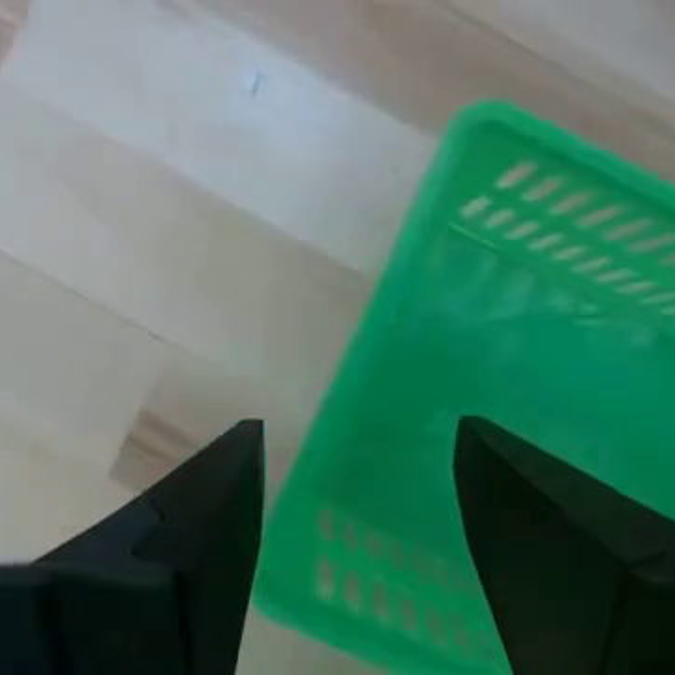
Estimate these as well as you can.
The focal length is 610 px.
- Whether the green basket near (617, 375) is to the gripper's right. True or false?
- True
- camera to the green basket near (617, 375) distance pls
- ~185 millimeters
